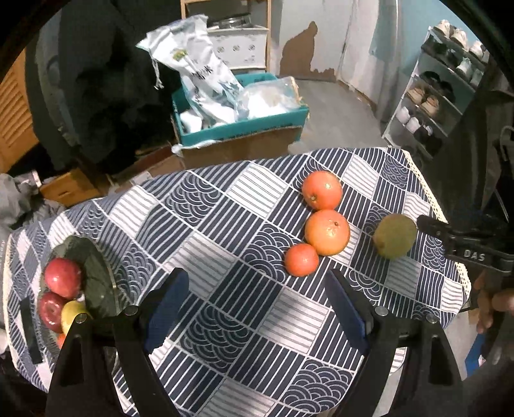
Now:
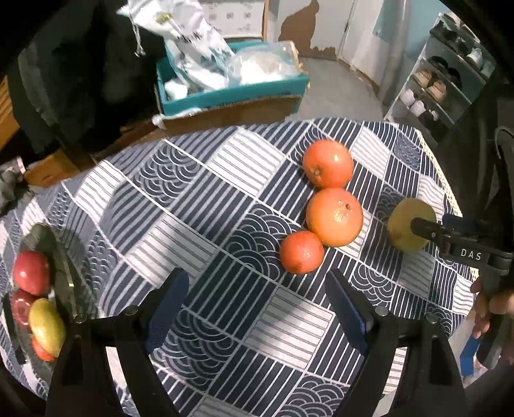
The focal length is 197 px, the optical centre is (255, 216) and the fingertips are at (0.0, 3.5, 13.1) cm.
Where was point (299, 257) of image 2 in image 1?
[300, 262]
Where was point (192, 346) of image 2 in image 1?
[216, 335]
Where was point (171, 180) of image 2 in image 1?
[197, 204]
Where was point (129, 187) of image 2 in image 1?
[162, 209]
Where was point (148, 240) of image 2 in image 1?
[180, 252]
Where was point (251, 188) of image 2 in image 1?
[261, 211]
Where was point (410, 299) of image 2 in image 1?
[397, 299]
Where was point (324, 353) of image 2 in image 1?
[323, 341]
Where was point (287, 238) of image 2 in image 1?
[290, 249]
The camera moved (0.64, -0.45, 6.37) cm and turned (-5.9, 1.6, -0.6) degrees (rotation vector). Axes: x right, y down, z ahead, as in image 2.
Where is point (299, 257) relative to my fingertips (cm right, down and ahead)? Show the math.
Same point in image 1: (300, 262)
Lens distortion: too large to triangulate
Depth: about 17.8 cm
Right of the camera: about 4.1 cm
Down from the camera: about 3.8 cm
From the fingertips = (right, down, depth) - fingertips = (4.1, 3.8, 17.8) - (0.0, 3.5, 13.1) = (4.1, 0.3, 4.7) cm
Would closing now pinch that exact spot? no
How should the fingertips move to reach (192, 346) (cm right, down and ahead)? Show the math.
Same point in image 1: (216, 335)
Lens distortion: too large to triangulate
Depth: about 15.7 cm
Right of the camera: about -6.3 cm
Down from the camera: about 12.9 cm
From the fingertips = (right, down, depth) - fingertips = (-6.3, 12.9, 15.7) - (0.0, 3.5, 13.1) = (-6.3, 9.4, 2.6) cm
Would closing now pinch that exact spot? no
